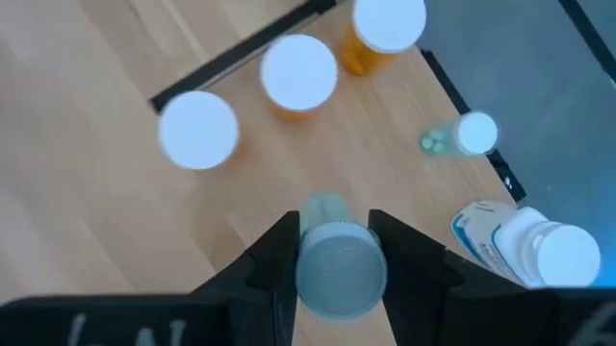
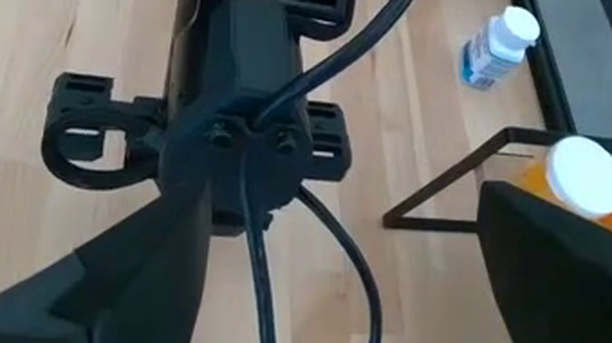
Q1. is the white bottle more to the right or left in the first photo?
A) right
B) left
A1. A

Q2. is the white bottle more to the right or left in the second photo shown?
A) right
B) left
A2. A

